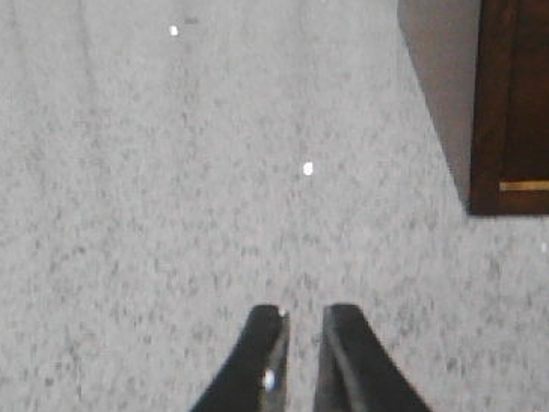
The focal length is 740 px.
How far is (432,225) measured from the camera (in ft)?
0.97

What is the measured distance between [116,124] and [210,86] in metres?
0.07

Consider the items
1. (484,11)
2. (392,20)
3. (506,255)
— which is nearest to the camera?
(484,11)

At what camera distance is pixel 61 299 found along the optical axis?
27.4cm

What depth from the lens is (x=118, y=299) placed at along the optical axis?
0.27 meters

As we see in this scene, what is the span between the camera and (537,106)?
27.3cm

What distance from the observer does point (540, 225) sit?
29.1 cm

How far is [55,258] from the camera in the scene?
0.971 feet

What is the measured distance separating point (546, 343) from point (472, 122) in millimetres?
87

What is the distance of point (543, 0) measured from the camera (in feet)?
0.83

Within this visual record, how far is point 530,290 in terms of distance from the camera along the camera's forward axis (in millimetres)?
259

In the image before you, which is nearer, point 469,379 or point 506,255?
point 469,379

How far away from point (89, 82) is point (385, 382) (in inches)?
15.63

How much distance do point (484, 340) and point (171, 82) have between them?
10.64 inches

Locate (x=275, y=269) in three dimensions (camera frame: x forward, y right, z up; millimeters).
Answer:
(280, 0, -23)

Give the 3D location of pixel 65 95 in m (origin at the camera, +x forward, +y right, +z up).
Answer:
(0.437, -0.122, 0.065)

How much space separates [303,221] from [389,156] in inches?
2.64

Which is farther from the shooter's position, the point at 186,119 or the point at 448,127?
the point at 186,119

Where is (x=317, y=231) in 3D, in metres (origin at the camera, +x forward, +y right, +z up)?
(0.298, 0.017, -0.010)

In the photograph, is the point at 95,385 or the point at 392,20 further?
the point at 392,20

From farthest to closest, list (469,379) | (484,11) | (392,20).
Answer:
(392,20)
(484,11)
(469,379)

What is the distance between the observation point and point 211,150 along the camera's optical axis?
36.5 centimetres

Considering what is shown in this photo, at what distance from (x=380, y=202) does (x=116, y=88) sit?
0.20 metres
